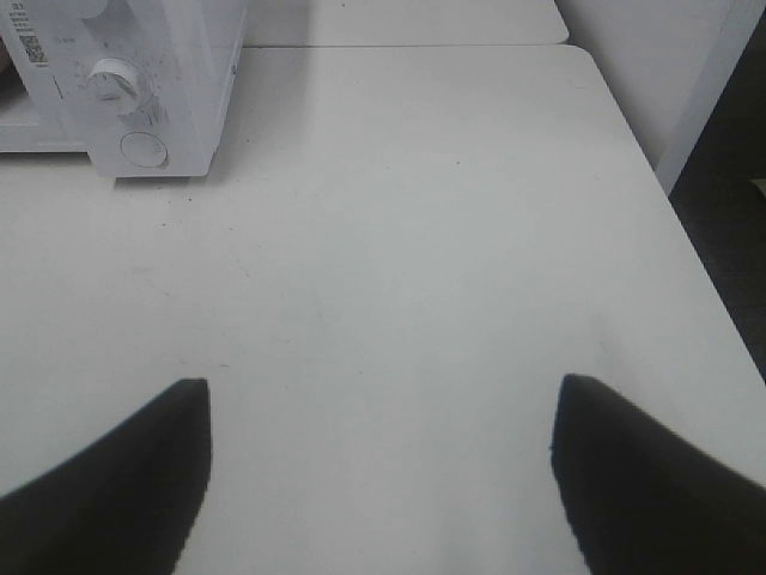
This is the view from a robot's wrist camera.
Input: Up or down from the gripper's aim in the wrist cam: how far to the boxy white microwave oven located at (117, 80)?
1. up: 41 mm
2. down: 41 mm
Output: 1
Input: In gripper-forward terms, how far away is the white round push button located at (145, 150) from the tips?
1. 236 mm
2. 397 mm
Output: 2
Input: Forward distance along the gripper's pointing direction, fingertips to the boxy white microwave oven located at (117, 80)?
1. 347 mm
2. 178 mm
Output: 1
